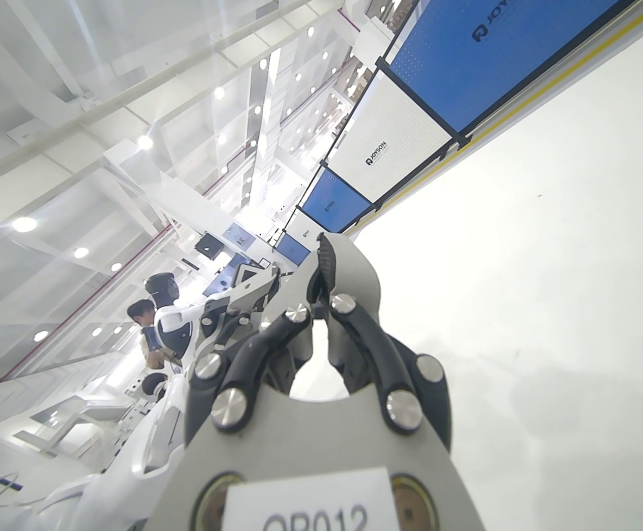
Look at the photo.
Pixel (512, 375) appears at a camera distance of 0.5 ft.
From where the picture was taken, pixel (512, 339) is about 0.6 ft away.
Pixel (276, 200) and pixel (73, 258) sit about 18.2 ft from each other.
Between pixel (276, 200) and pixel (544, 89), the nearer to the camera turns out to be pixel (544, 89).
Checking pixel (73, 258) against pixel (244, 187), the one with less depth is pixel (73, 258).
